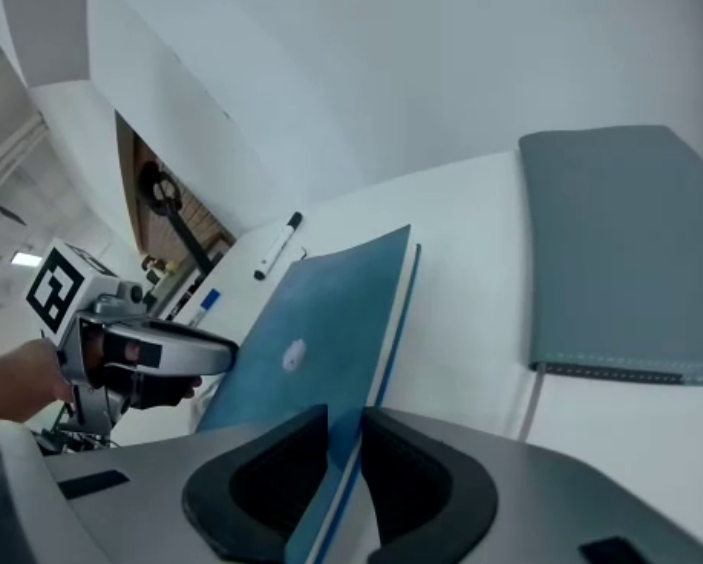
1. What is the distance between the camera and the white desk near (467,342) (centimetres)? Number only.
11.2
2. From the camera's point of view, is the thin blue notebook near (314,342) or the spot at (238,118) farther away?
spot at (238,118)
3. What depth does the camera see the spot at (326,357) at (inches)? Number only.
5.2
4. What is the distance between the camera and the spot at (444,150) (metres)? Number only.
0.238
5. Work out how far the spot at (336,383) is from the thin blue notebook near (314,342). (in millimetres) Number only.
33
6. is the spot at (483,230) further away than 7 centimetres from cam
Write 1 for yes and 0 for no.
1
